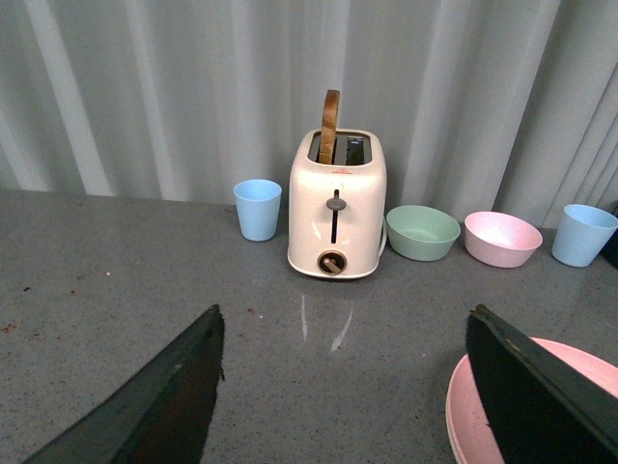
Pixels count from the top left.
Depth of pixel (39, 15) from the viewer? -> 0.591 meters.
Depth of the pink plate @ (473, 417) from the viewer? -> 0.370 meters.
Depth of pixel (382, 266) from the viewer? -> 0.599 meters.
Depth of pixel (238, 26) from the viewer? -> 0.575 meters.
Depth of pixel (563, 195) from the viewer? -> 0.669 meters.
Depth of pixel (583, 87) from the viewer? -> 0.560 meters.
